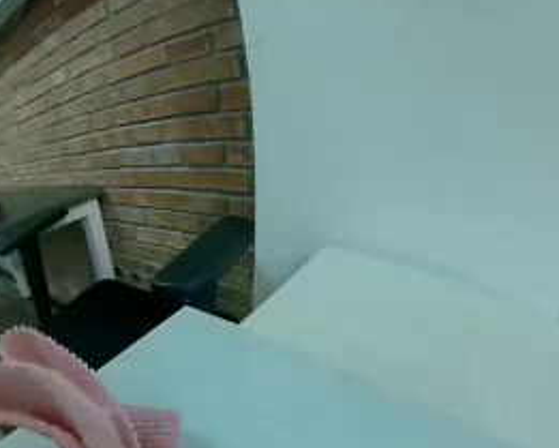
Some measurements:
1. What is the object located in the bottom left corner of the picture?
A pink cloth
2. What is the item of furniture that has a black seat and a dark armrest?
A chair
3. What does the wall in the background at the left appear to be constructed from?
The wall appears to be made of brick.
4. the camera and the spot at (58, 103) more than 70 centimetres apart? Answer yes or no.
yes
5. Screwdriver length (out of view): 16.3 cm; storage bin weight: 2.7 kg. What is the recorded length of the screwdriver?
16.3 cm
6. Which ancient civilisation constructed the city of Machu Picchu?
The Inca civilisation
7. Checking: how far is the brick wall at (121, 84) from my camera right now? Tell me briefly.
About 82.7 centimetres from the camera.
